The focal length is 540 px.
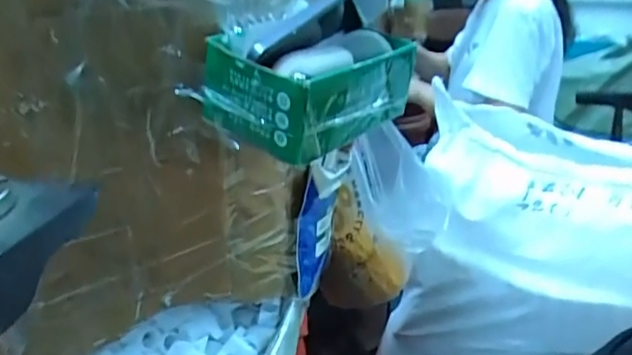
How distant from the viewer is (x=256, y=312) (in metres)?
0.53

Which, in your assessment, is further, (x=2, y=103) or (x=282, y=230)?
(x=282, y=230)

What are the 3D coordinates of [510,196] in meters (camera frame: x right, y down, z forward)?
(0.302, 0.029, 0.830)

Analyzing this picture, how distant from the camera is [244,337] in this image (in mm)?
504

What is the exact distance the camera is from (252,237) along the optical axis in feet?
1.55

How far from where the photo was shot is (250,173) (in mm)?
457

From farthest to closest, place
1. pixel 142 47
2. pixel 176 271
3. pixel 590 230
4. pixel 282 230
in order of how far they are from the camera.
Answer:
pixel 590 230
pixel 282 230
pixel 176 271
pixel 142 47

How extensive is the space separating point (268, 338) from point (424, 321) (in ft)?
1.49

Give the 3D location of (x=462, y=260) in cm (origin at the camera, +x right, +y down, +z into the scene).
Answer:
(22.5, 12.7, 82.7)

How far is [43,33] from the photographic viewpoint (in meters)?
0.32

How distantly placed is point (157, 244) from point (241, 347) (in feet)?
0.47

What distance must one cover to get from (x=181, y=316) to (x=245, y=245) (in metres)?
0.09

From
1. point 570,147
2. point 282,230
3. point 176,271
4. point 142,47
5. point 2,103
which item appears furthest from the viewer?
point 570,147

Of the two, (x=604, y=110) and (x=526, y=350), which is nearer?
(x=526, y=350)

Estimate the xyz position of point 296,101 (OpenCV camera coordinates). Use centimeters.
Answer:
(-1.2, -4.6, 33.0)

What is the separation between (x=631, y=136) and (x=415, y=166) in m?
0.92

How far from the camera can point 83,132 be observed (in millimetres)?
355

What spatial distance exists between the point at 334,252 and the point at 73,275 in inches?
14.10

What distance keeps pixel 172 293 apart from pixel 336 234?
27.4 centimetres

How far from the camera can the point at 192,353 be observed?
465 millimetres

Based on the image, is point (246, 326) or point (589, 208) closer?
point (246, 326)

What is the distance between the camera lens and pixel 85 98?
1.146ft

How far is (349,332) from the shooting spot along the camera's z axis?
4.320 feet
